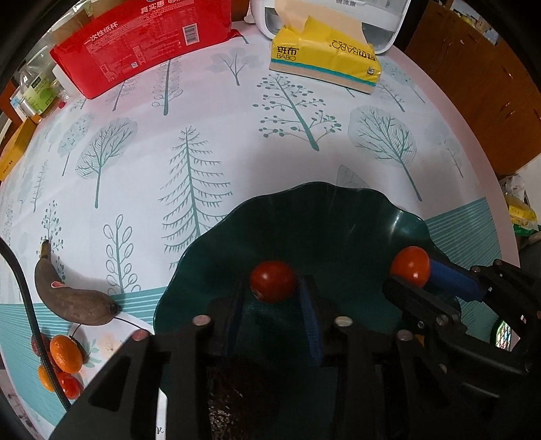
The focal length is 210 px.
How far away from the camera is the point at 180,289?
0.116 meters

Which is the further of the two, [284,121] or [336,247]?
[284,121]

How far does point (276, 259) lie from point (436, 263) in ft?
0.359

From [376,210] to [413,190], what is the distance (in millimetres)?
77

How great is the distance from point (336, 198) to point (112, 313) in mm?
190

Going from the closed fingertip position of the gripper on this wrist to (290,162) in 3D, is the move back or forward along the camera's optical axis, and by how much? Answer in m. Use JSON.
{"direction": "forward", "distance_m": 0.038}

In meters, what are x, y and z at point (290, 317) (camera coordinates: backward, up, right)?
(-0.131, -0.059, 0.015)

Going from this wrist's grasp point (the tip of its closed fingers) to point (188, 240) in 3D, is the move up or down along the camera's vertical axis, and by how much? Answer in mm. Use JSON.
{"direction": "up", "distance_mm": 26}

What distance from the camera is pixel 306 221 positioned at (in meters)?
0.139

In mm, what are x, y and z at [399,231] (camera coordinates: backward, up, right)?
(-136, -2, 99)

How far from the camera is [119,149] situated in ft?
0.560

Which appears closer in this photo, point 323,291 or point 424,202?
point 323,291

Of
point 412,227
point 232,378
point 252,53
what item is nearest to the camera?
point 232,378

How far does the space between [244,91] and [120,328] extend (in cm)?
26.4

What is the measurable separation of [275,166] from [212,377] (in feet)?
0.508

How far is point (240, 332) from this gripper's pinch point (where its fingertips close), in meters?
0.040

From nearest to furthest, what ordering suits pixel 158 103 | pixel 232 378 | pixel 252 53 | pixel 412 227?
pixel 232 378 → pixel 412 227 → pixel 158 103 → pixel 252 53

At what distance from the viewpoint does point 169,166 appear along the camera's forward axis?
16.5 cm

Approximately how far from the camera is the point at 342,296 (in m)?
0.135

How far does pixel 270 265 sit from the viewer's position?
11.5 centimetres

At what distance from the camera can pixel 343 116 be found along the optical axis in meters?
0.188

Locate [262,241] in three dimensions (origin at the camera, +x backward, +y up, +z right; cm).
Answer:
(-13.4, -0.8, -0.5)

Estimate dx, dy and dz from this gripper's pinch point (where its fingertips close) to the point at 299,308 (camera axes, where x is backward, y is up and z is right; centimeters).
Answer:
(-0.2, -1.8, 2.1)

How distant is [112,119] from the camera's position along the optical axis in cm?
18.4

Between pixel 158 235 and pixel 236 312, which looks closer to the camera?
pixel 236 312

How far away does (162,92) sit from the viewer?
0.640 ft

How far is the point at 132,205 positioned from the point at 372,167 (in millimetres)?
221
